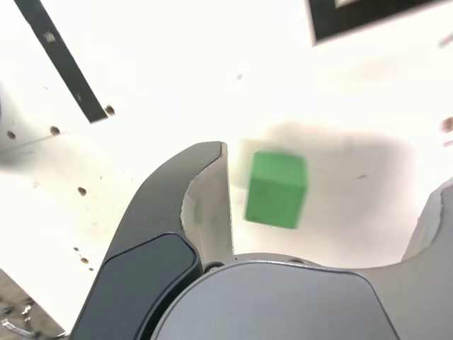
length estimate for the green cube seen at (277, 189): 5.6 centimetres
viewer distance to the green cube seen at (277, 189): 19.2 centimetres
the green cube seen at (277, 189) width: 3.9 centimetres
